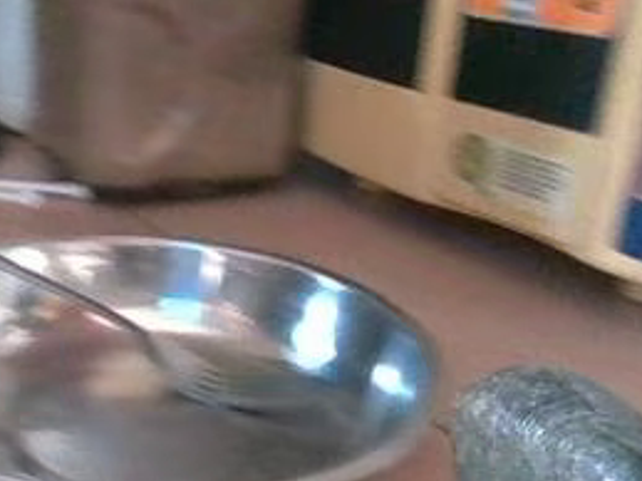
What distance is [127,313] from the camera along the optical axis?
31.9cm

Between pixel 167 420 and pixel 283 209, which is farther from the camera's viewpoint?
pixel 283 209

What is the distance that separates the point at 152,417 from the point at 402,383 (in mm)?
74

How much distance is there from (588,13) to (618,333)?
11.2cm

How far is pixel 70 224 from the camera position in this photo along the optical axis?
0.437 metres

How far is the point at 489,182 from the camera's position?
40.5 cm

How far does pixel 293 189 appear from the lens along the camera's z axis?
501 mm

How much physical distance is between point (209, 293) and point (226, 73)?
6.47 inches

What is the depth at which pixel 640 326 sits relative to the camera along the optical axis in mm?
387

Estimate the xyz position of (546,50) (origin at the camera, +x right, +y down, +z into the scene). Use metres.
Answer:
(0.077, -0.066, 0.378)

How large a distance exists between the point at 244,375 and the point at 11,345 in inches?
2.96

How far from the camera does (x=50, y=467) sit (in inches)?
10.15

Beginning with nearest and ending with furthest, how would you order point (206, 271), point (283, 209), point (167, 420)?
point (167, 420) < point (206, 271) < point (283, 209)

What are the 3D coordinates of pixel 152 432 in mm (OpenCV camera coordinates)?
(-49, 55, 280)

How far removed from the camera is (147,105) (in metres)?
0.447

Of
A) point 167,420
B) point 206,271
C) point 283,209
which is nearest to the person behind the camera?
point 167,420

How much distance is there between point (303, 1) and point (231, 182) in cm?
8.9

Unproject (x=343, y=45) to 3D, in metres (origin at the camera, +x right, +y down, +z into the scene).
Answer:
(0.007, -0.087, 0.469)

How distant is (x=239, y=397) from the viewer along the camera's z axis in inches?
11.72

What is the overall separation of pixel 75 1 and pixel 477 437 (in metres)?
0.390

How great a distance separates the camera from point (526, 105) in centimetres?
38.8
